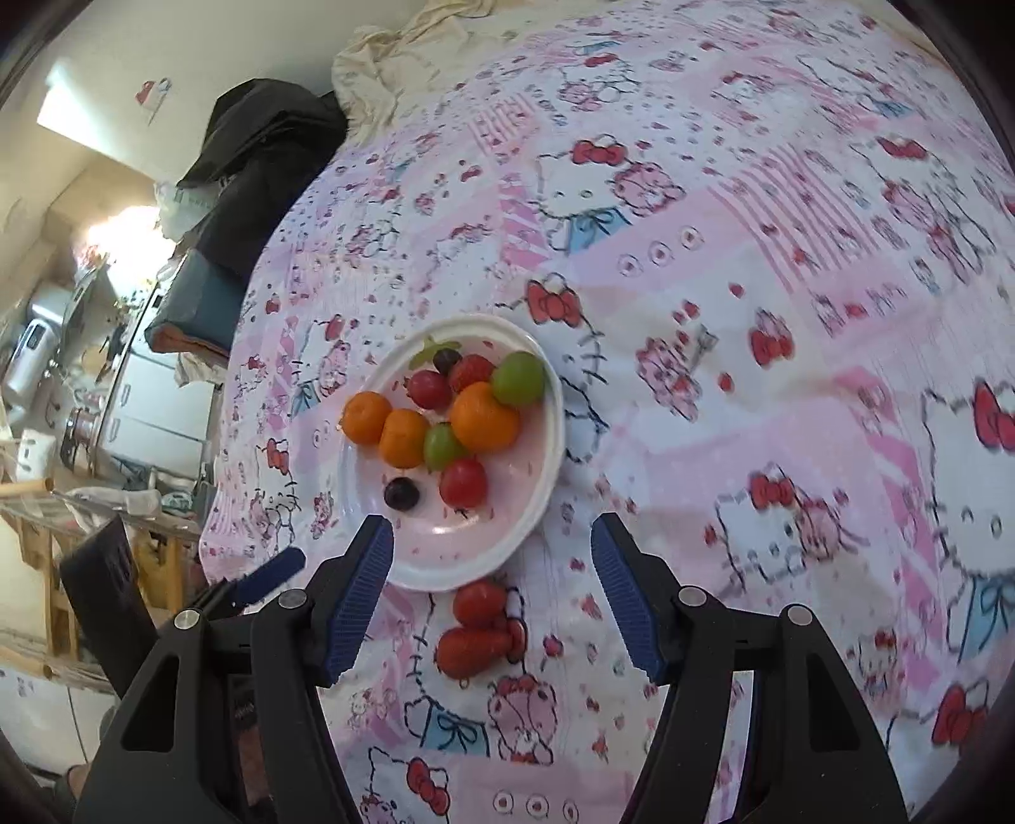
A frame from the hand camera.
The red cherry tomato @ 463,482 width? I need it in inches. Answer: 1.2 inches
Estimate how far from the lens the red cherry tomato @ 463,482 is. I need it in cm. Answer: 24.2 centimetres
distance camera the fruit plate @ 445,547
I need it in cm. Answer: 25.4 centimetres
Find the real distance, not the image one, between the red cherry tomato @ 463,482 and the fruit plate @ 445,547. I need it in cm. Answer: 5.1 centimetres
